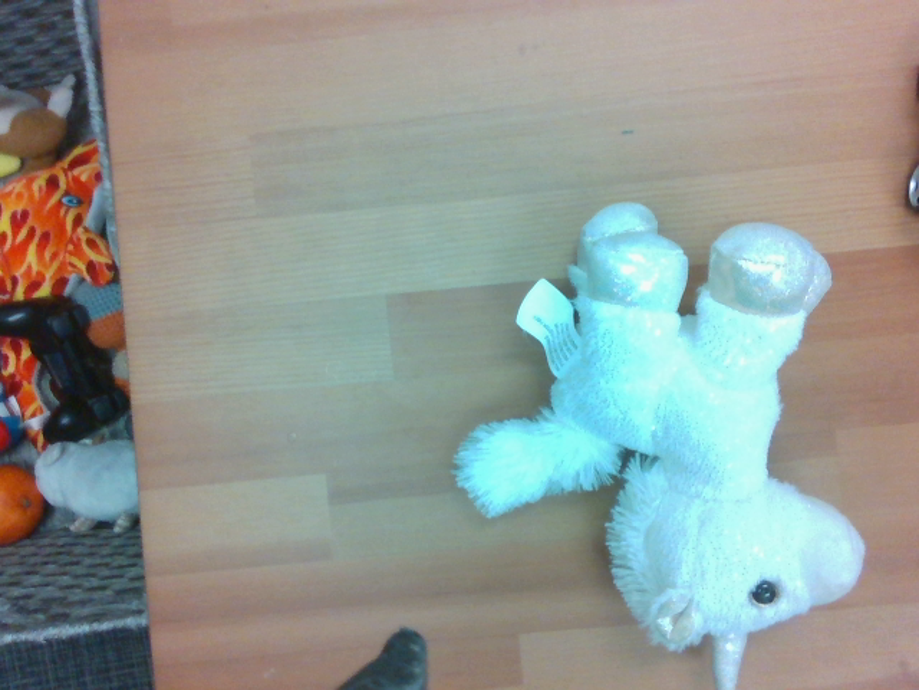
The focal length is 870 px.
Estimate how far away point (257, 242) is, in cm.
44.4
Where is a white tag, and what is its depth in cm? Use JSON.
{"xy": [547, 312], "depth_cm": 41.1}
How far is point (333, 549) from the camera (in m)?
0.438
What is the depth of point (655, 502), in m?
0.399
